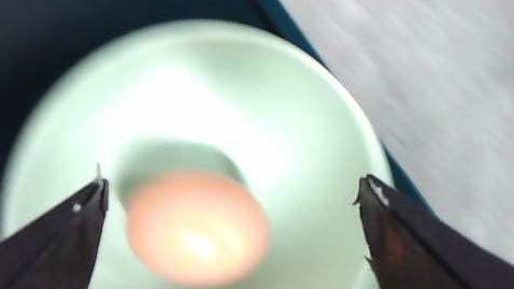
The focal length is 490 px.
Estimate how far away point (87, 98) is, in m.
0.183
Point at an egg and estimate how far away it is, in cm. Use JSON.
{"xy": [197, 228], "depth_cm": 19.7}
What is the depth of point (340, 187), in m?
0.201
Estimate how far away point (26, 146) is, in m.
0.171
